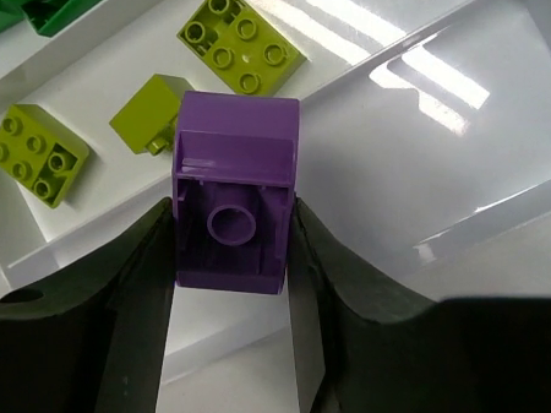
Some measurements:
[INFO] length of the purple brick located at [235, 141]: 6 cm
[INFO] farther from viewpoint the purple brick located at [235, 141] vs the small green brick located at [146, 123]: the small green brick
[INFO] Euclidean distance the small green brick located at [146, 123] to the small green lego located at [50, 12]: 8 cm
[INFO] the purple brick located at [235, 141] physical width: 3 cm
